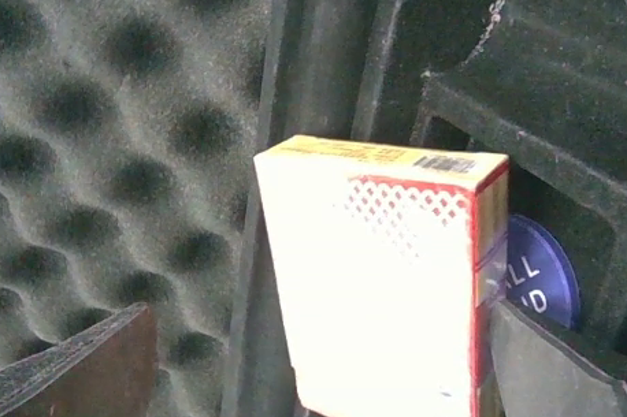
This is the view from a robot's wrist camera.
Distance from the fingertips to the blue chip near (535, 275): 5.9 centimeters.
